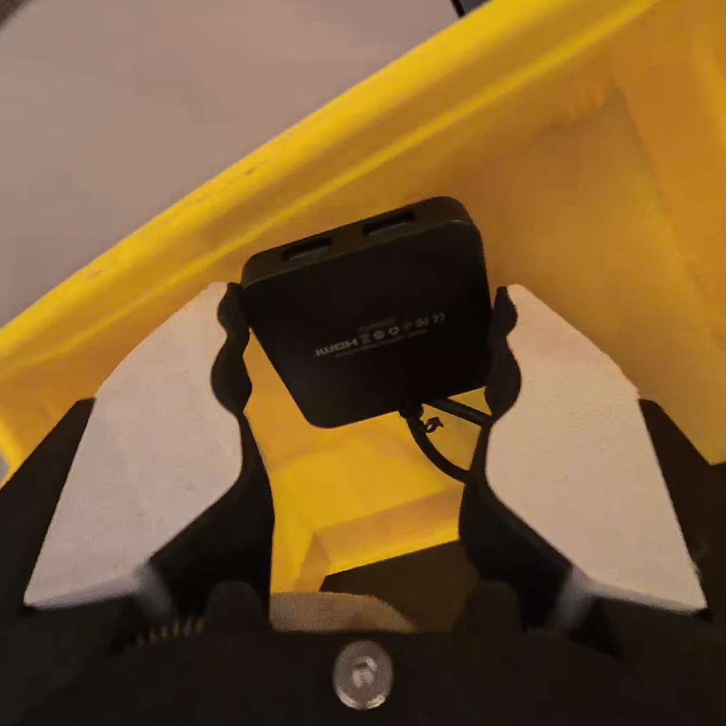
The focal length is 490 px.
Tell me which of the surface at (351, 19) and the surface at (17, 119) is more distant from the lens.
The surface at (17, 119) is deeper.
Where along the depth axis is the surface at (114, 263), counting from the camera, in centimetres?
Its depth is about 10.2 cm.
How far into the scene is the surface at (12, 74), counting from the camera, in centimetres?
It's roughly 21.2 cm from the lens.
